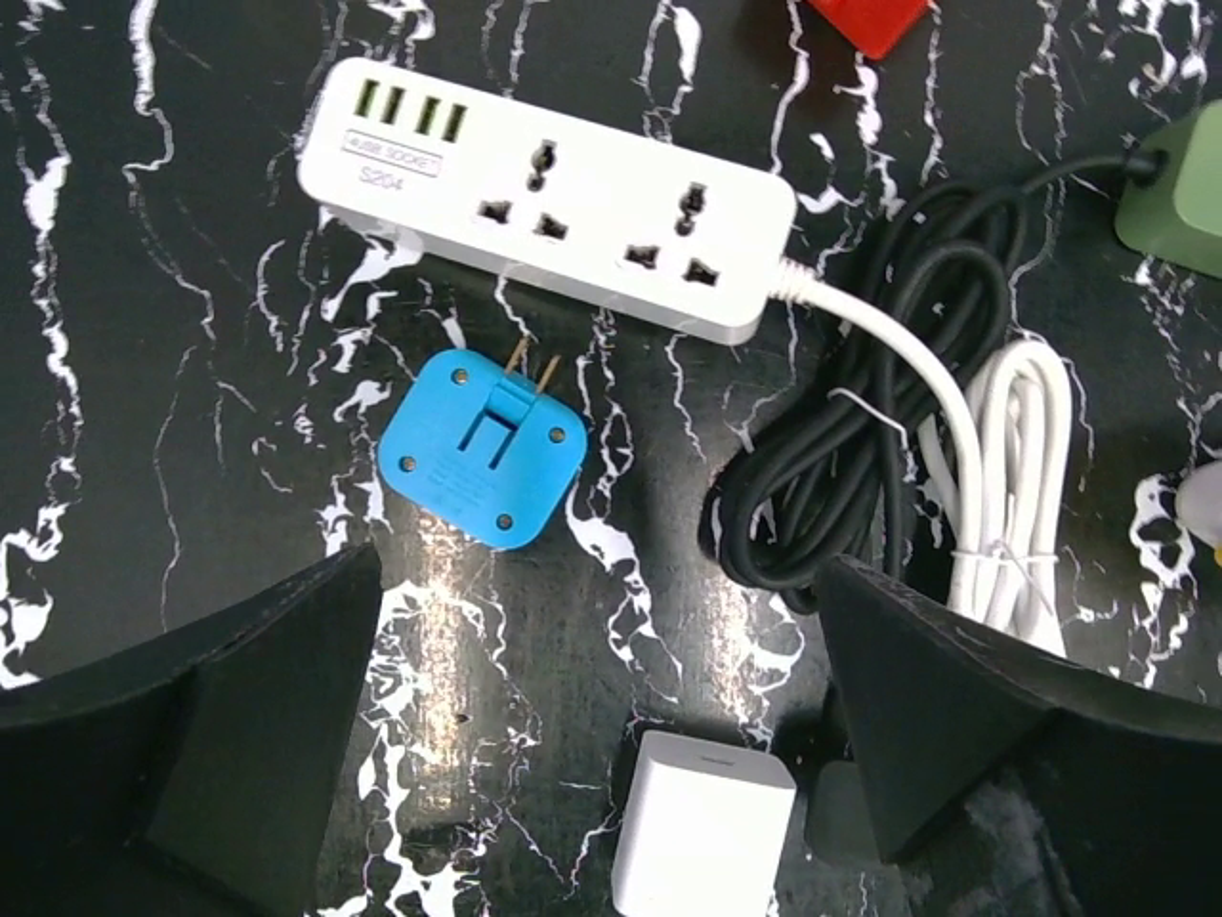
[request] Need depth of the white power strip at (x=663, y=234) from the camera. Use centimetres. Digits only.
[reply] 22.8
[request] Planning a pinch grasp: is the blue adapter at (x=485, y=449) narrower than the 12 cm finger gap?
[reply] Yep.
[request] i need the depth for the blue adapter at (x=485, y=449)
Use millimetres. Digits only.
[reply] 262
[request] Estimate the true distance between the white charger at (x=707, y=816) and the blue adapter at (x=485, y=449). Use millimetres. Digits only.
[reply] 148
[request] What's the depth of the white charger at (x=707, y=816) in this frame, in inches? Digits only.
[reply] 10.0
